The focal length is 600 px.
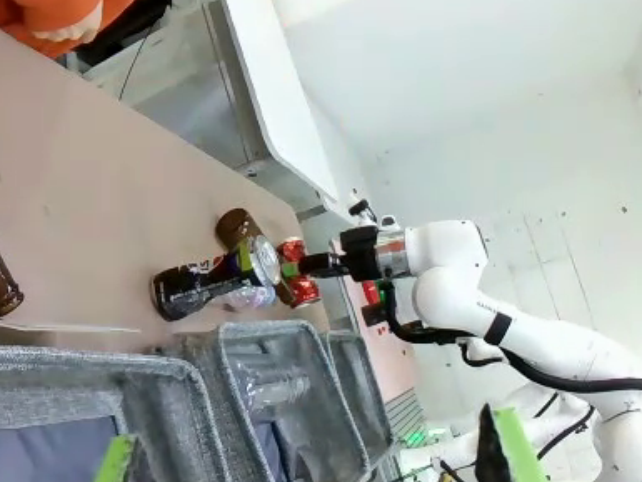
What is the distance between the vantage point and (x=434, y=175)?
3.72 metres

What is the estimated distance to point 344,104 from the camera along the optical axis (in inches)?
116.82

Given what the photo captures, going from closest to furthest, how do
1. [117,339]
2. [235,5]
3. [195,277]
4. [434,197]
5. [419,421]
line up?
1. [117,339]
2. [195,277]
3. [235,5]
4. [419,421]
5. [434,197]

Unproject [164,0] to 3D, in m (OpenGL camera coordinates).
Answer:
(-0.324, 0.512, -1.187)

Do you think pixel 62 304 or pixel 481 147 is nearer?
pixel 62 304

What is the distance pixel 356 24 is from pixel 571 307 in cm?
205.5

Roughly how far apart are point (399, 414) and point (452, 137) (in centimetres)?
206.5

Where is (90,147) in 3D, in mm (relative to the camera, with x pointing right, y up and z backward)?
(-241, 101, -602)

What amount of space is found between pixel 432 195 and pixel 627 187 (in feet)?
3.99

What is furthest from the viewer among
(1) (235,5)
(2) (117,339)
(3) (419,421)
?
(3) (419,421)

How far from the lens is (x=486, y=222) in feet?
11.72

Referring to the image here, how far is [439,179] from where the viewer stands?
370.8 cm

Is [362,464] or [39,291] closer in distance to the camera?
[39,291]

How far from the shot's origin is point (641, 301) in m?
3.18

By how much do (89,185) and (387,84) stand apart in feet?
8.21

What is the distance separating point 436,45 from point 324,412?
226.1 cm

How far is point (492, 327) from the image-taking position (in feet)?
2.82

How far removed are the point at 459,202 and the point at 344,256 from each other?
2.79 m

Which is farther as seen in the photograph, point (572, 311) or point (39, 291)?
point (572, 311)

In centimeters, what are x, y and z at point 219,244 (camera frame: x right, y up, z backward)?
(-14.4, -0.4, -85.1)

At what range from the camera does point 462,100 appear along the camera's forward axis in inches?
128.71

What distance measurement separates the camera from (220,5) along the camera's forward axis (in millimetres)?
1464

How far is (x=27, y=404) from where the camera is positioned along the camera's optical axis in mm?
384
